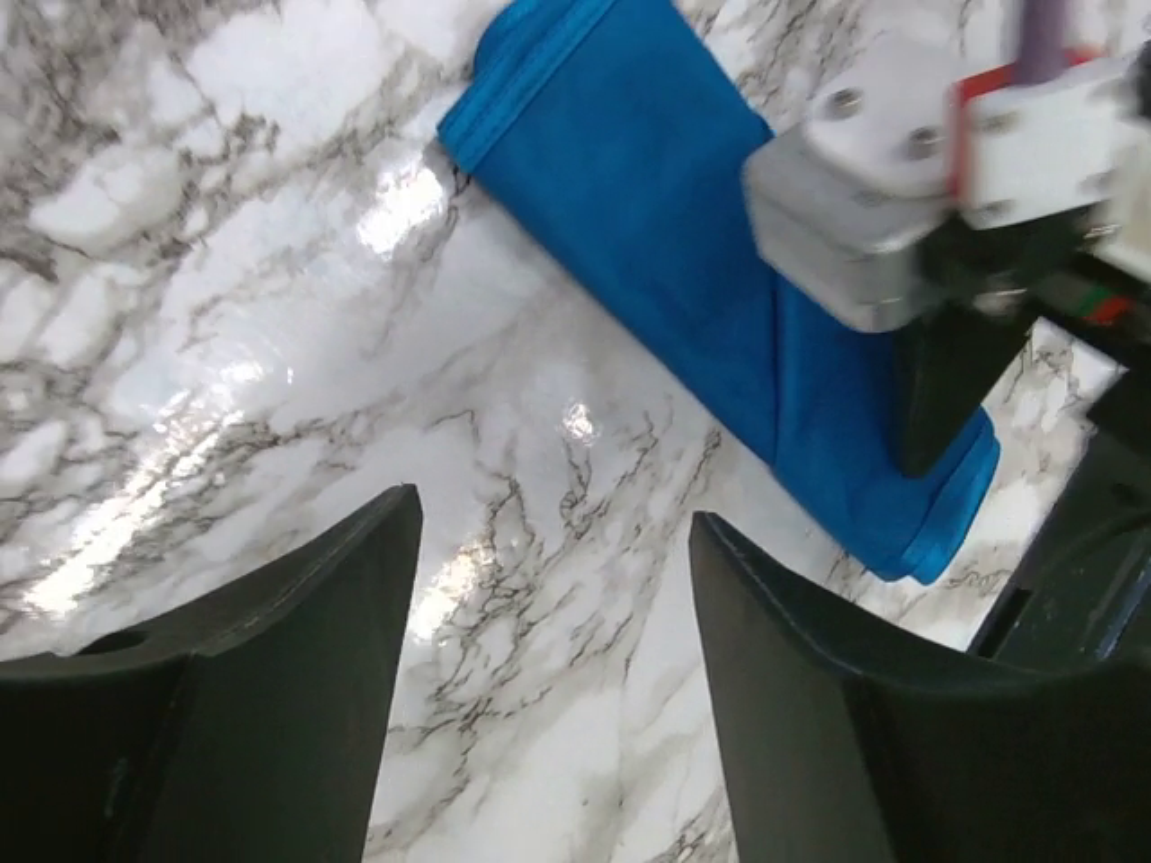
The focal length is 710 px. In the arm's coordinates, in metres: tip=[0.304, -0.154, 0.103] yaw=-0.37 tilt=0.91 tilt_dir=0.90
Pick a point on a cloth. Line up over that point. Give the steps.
Cloth: pixel (601, 124)
Where the gripper would land: (462, 491)
Offset right in the image ≈ 0.039 m
Offset up in the image ≈ 0.117 m
Image right, in the arm's axes = (cos(yaw), sin(yaw)) = (cos(-0.37), sin(-0.37)) = (0.932, -0.362)
Image up, in the arm's axes = (-sin(yaw), cos(yaw)) = (0.362, 0.932)
Move = offset right × image right + offset up × image up = 0.039 × (0.932, -0.362) + 0.117 × (0.362, 0.932) = (0.079, 0.095) m
Target = tip + move = (0.304, -0.154) + (0.079, 0.095) = (0.383, -0.059) m
Distance to move = √(0.079² + 0.095²) = 0.124 m
Lined up before moving (within 0.02 m)? 0.124 ≥ 0.02, so no
